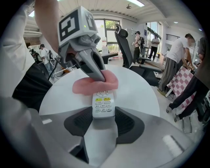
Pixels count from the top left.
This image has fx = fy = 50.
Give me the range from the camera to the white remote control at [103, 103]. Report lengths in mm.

100

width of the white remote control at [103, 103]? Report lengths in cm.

4.7

